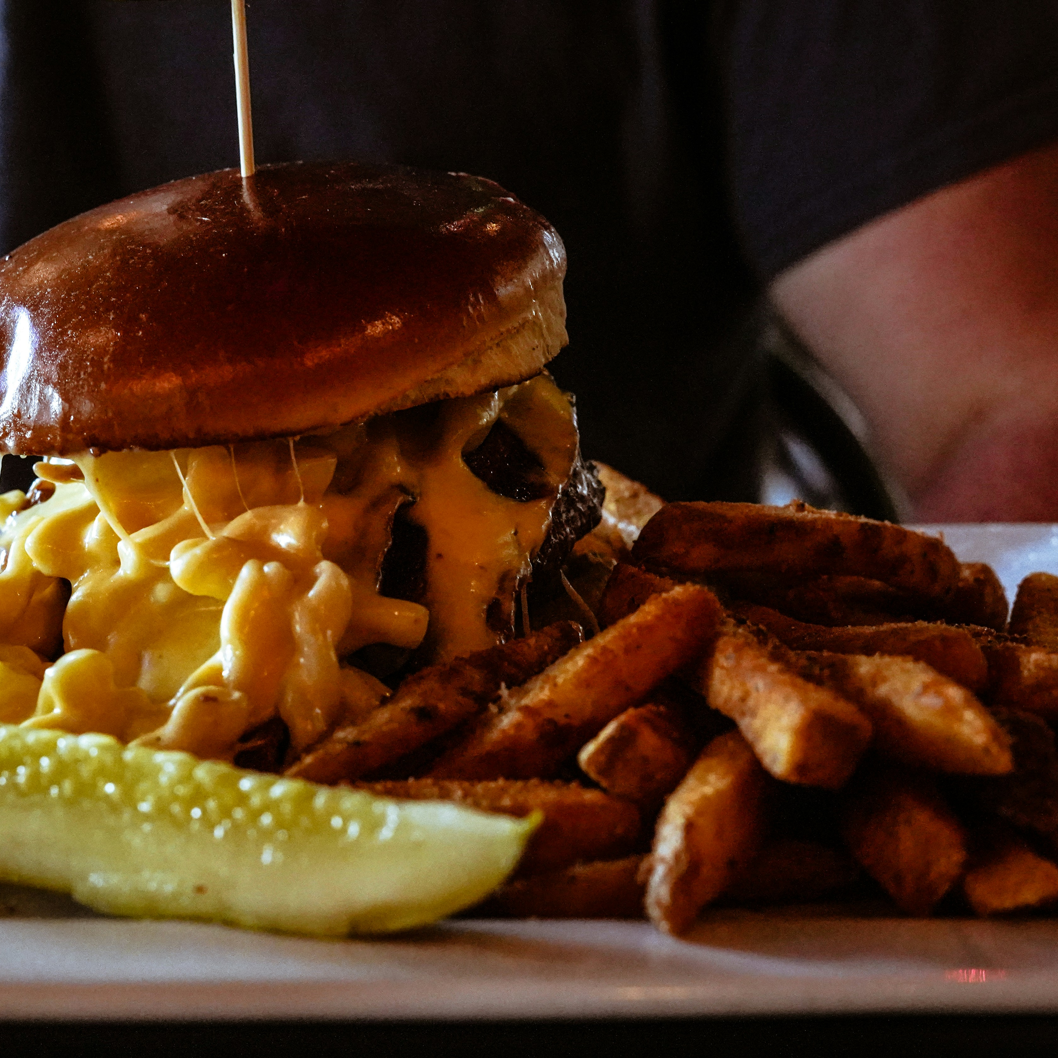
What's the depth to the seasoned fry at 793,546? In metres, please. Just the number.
0.352
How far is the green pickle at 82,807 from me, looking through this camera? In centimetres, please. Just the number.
30.3
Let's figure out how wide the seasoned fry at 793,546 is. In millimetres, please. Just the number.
12
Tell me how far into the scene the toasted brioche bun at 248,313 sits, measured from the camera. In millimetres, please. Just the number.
333
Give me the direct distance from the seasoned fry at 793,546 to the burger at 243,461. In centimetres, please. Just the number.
9.4
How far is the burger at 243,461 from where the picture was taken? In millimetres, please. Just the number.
354
